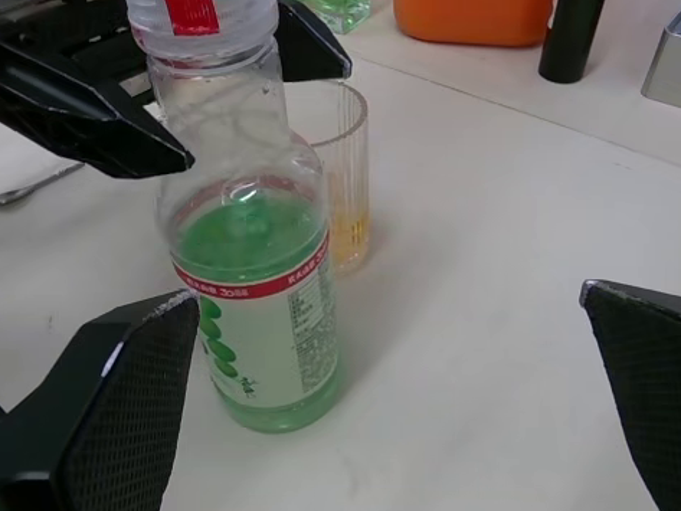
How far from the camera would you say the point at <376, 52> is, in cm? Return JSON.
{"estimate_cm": 53.2}

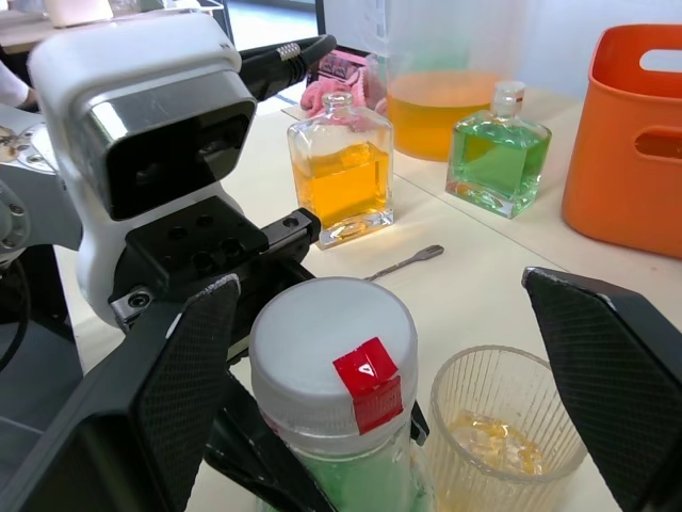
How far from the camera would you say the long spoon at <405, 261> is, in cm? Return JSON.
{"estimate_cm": 40.7}

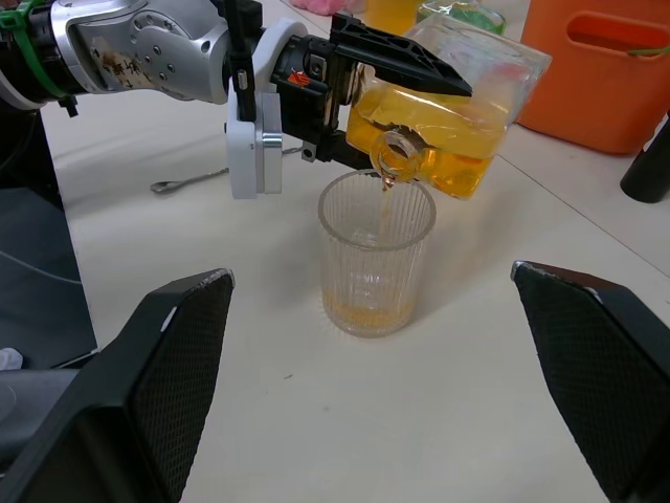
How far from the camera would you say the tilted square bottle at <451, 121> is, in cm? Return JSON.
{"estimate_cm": 21.9}

